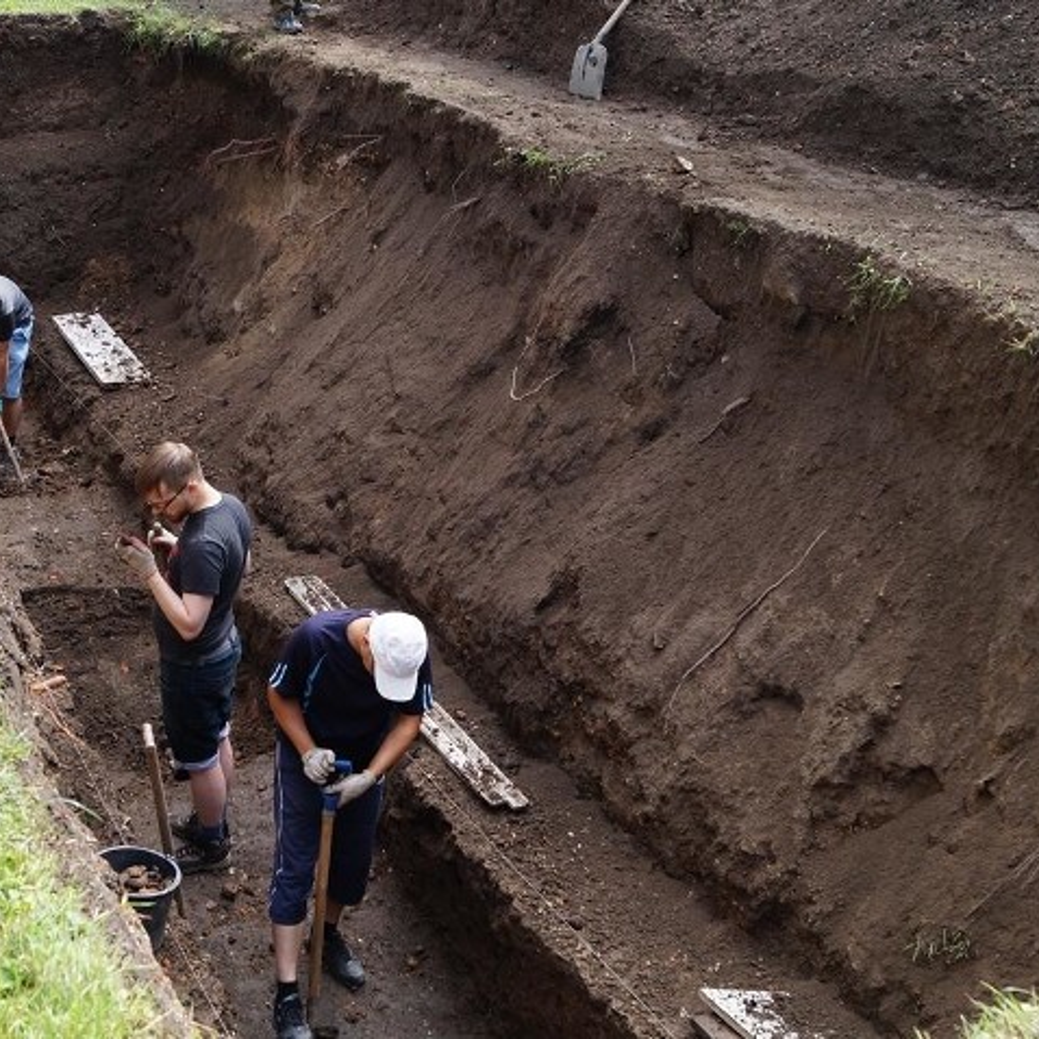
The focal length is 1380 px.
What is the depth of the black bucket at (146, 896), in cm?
515.6
